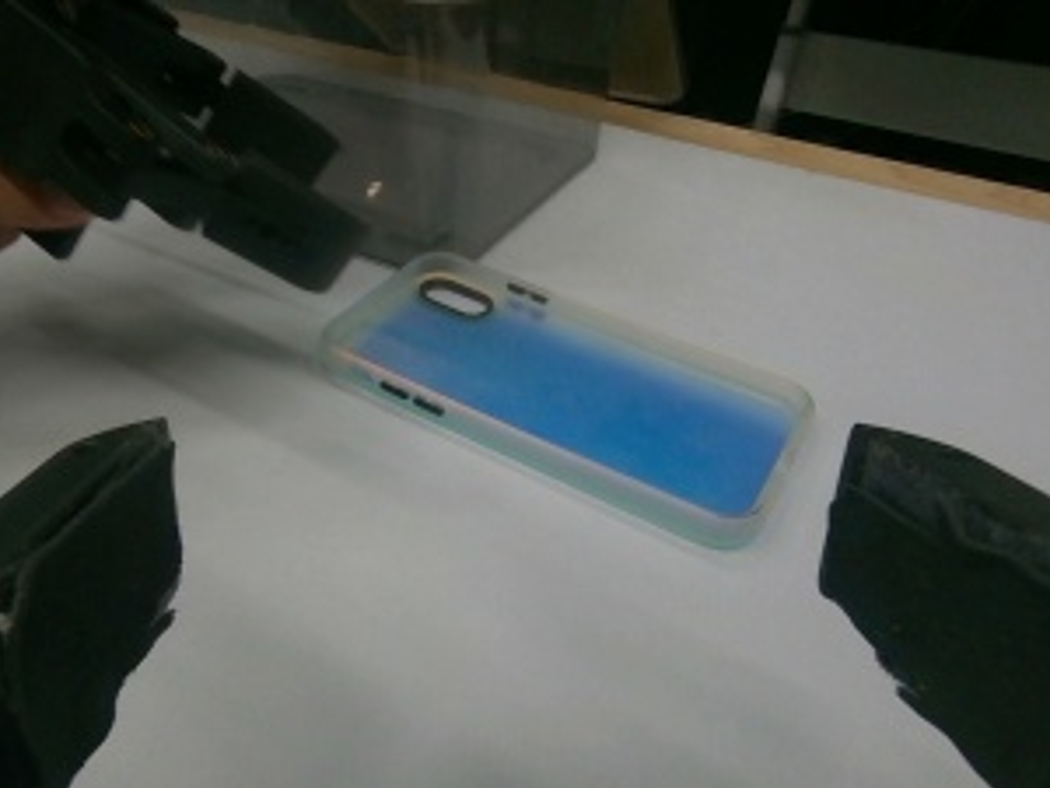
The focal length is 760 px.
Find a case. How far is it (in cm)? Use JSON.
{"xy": [663, 429], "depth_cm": 23.2}
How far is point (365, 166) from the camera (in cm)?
28.2
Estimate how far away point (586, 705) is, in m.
0.17
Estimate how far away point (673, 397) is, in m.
0.24
